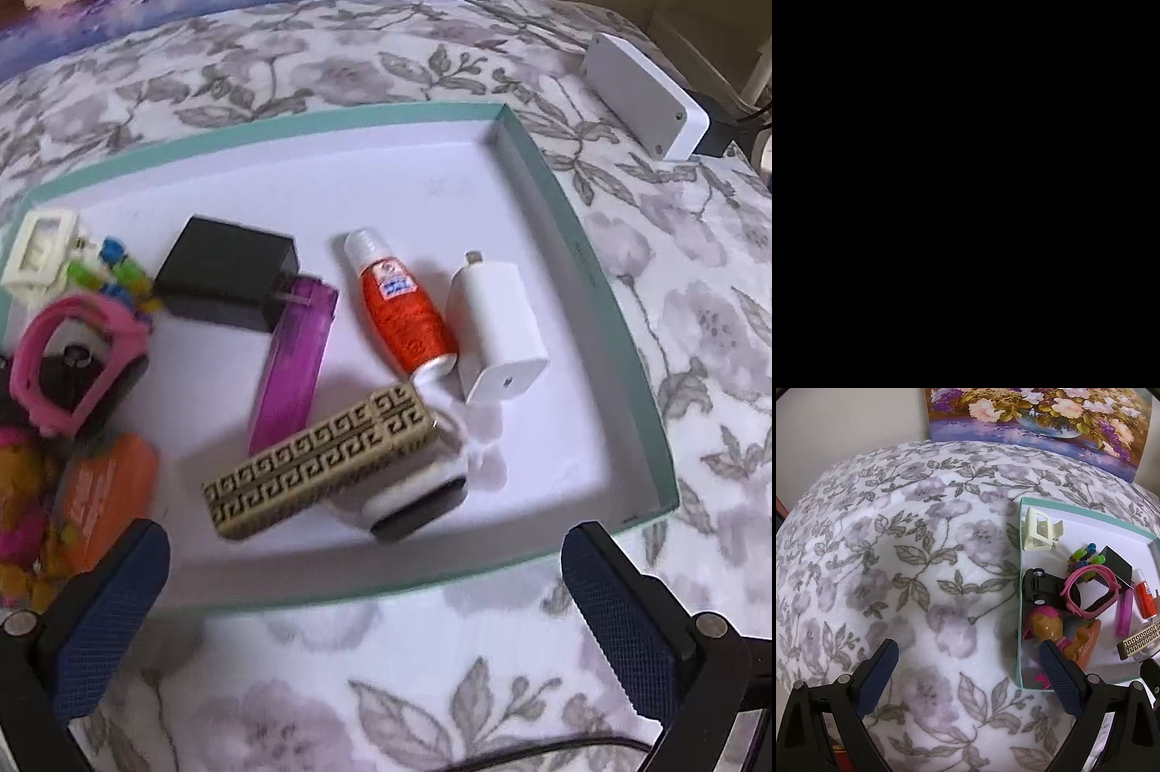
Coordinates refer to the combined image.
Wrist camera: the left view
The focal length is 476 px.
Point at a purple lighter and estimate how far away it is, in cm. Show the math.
Location: (292, 362)
Endpoints: (266, 362), (319, 375)
Size in the image = sqrt((319 - 266)^2 + (375 - 362)^2) = 55 px
True size ≈ 2.3 cm
Distance from the camera = focal length * true size / size in the image = 476 * 2.3 / 55 = 19.9 cm
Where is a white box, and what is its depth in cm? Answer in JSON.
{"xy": [646, 96], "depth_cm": 24.2}
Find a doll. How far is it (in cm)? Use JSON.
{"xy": [10, 497], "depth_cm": 14.0}
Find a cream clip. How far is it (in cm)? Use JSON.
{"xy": [38, 254], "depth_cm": 20.1}
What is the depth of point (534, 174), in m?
0.222
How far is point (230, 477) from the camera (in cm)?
15.3
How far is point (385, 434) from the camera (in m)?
0.147
